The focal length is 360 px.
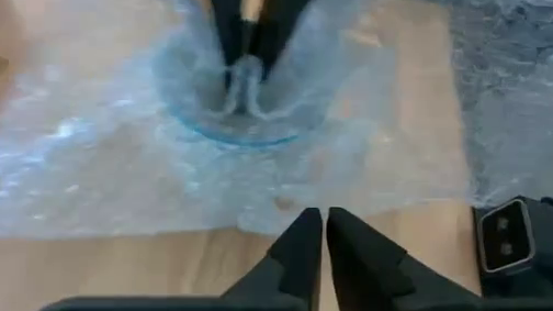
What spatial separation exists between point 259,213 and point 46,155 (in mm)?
151

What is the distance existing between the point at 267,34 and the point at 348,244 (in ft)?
0.396

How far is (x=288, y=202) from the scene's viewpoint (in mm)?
258

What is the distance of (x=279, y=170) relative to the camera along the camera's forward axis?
0.270m

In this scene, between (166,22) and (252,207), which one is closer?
(252,207)

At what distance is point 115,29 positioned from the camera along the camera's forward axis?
0.323 meters

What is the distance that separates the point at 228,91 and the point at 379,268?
14.1 centimetres

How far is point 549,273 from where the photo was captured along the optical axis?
0.729ft

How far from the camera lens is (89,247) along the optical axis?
0.727 ft

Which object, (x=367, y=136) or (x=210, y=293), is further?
(x=367, y=136)

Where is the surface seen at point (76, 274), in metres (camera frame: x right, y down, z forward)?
(-0.118, 0.070, 0.213)

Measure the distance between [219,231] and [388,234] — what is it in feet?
0.401

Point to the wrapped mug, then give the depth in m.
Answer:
(240, 102), 0.194 m

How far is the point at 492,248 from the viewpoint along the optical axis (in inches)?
9.71

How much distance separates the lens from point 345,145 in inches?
11.54

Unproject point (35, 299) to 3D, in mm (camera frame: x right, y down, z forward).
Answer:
(-135, 81, 203)

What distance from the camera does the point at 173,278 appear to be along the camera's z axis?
219mm

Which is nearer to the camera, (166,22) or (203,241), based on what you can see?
(203,241)
